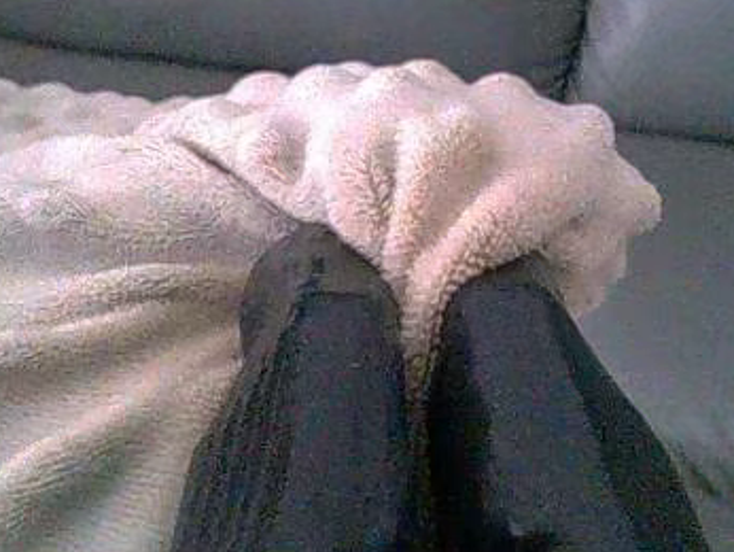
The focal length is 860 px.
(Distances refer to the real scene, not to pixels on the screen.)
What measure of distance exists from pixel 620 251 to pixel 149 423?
2.40 inches

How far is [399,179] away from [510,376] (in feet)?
0.096

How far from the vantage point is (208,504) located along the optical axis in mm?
65

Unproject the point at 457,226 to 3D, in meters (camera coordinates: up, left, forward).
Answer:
(0.005, -0.009, 0.086)

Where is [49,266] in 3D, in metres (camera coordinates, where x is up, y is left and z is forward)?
(0.001, 0.041, 0.109)

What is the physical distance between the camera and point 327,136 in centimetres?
10.2

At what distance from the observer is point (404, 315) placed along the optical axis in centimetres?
8.2

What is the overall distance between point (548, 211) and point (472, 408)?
0.029m

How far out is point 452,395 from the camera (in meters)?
0.074

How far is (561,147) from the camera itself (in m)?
0.101

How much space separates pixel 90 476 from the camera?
0.086 meters

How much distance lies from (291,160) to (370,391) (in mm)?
46

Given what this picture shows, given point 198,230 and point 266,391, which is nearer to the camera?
point 266,391

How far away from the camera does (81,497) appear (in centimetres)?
8.4

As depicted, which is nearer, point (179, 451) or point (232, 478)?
point (232, 478)

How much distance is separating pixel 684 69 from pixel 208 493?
2.084 feet

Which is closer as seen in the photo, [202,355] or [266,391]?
[266,391]

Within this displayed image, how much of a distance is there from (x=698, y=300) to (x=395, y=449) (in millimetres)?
502

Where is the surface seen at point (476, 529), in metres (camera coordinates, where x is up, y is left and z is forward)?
(-0.018, -0.008, 0.065)

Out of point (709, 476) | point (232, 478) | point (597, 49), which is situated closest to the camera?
point (232, 478)

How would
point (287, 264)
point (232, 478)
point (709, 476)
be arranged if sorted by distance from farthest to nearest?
point (709, 476) > point (287, 264) > point (232, 478)

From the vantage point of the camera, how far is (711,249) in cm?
55.7

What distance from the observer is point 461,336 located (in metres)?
0.074
